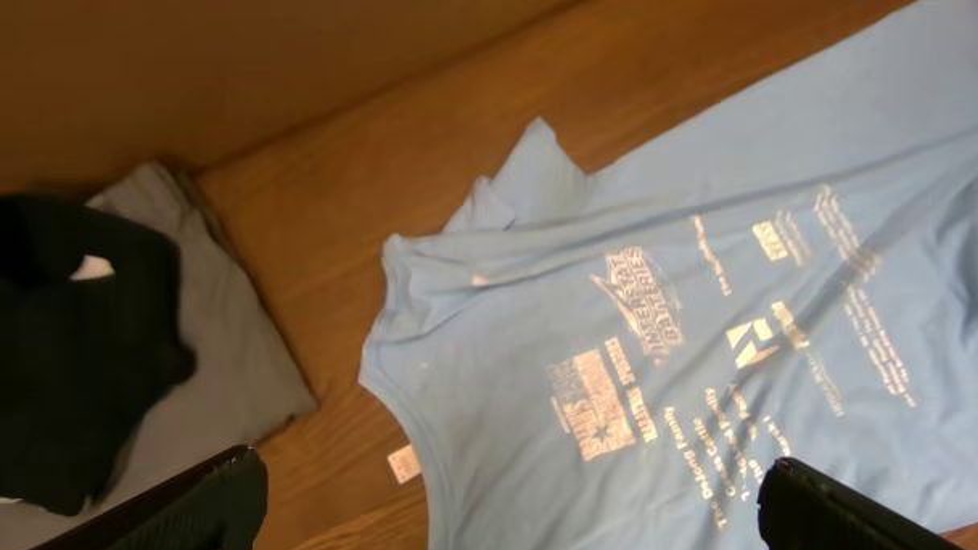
Q: In this wrist-cam shot, is the black garment at (94, 354) on the left or the right side of the fingers?
(A) right
(B) left
A: (B) left
Q: After a 0.4 metres push forward along its pointing axis, is the end effector still shy of the black garment at (94, 354)?
(A) No
(B) Yes
A: (A) No
Q: Would a 0.9 metres advance of the TCP along its approach vector fall short of the T-shirt at (698, 312)?
(A) Yes
(B) No
A: (B) No
